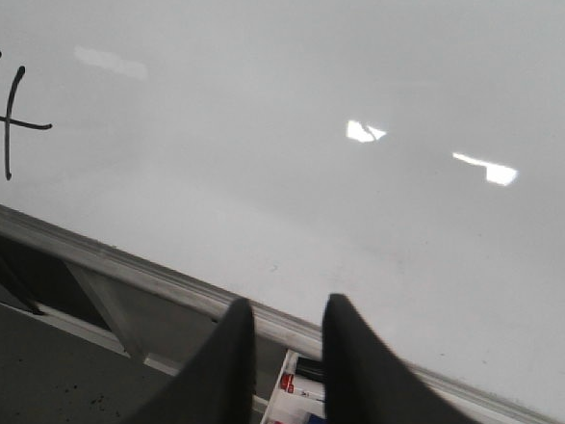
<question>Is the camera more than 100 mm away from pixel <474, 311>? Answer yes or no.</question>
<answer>Yes</answer>
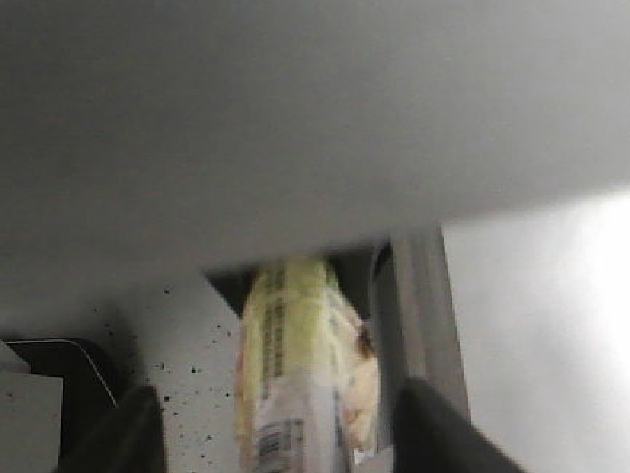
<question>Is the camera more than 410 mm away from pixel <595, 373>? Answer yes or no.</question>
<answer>No</answer>
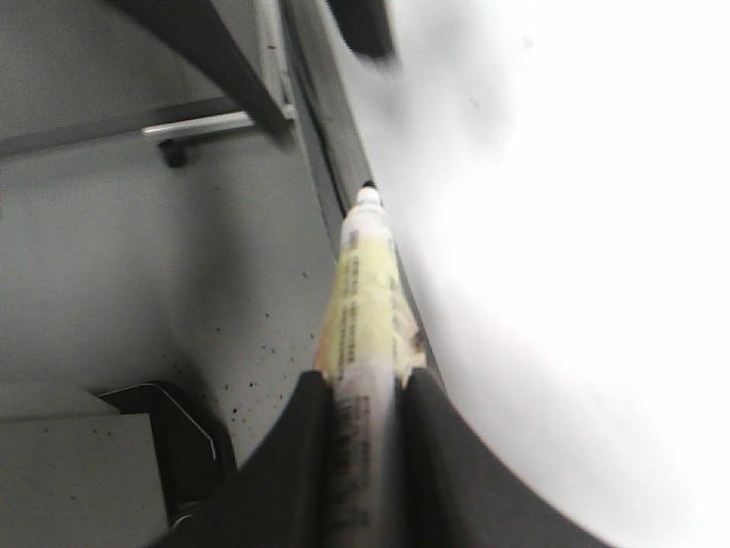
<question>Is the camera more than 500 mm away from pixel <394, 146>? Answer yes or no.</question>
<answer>No</answer>
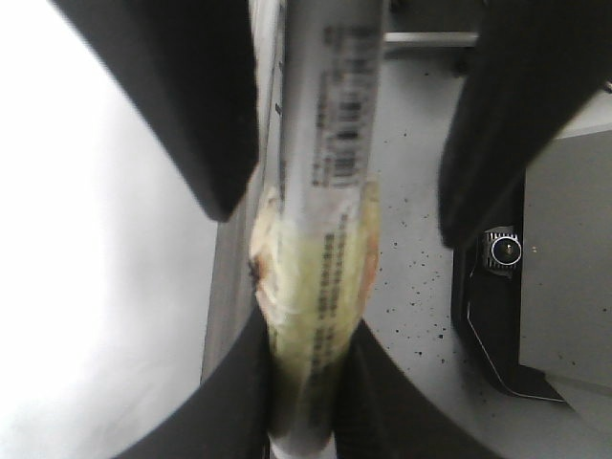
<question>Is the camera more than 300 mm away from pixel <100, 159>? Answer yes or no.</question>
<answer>No</answer>
